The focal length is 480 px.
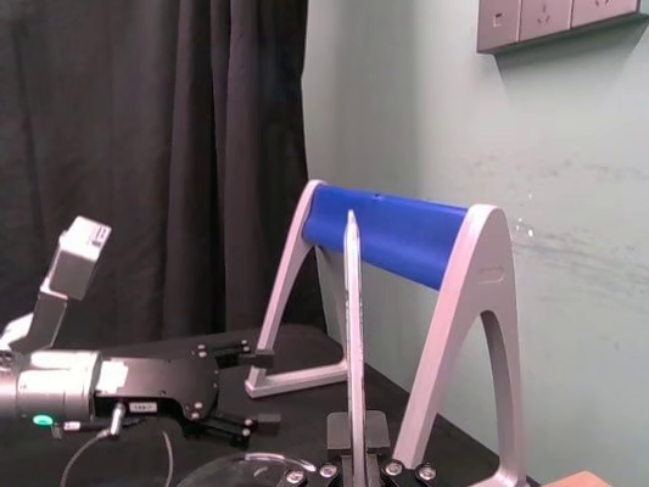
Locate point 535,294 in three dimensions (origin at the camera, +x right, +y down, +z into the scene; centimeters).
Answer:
(34.0, 8.2, 76.7)

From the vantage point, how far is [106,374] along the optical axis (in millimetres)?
390

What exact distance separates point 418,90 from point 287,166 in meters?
0.33

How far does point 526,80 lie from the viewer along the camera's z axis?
758 millimetres

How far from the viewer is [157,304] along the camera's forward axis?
117.5 cm

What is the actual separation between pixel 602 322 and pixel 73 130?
3.801 feet

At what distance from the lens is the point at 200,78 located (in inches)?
41.00

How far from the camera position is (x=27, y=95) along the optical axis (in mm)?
1120

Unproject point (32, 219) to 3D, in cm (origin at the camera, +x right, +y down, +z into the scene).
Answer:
(-70.9, -5.7, 116.1)

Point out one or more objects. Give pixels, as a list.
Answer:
- rod (353, 320)

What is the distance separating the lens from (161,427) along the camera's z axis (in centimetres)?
53.8

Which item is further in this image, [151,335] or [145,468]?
[151,335]

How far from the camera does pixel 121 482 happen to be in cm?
44.3

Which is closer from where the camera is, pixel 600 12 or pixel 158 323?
pixel 600 12

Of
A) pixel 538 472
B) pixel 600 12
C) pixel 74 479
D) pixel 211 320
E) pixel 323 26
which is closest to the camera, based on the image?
pixel 74 479

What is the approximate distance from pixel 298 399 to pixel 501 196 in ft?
1.59

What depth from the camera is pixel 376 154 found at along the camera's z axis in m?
1.14

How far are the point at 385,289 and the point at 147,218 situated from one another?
0.59 metres
